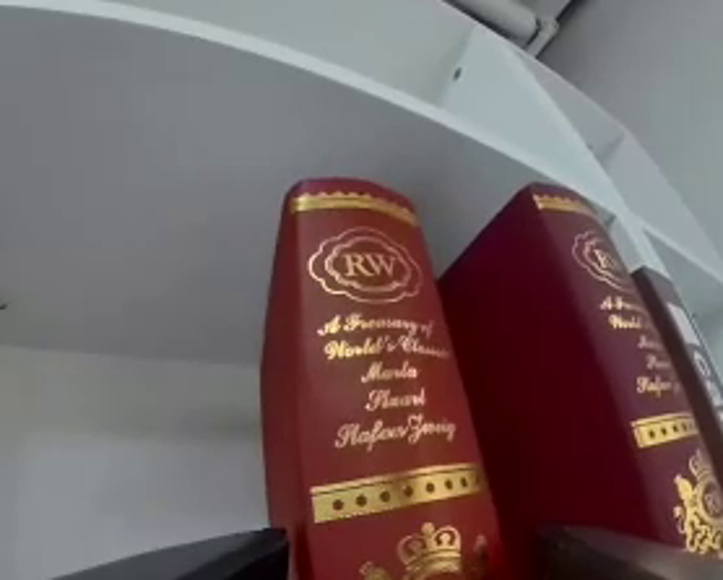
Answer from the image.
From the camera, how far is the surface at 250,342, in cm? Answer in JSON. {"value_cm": 27.3}
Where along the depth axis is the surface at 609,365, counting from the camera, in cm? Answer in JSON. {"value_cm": 10.2}
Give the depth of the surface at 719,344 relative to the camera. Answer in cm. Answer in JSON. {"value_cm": 32.8}
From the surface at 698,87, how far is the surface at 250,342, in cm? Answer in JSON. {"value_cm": 101.7}
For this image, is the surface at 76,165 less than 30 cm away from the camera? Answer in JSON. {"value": true}
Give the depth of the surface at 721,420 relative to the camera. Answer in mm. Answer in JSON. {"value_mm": 107}
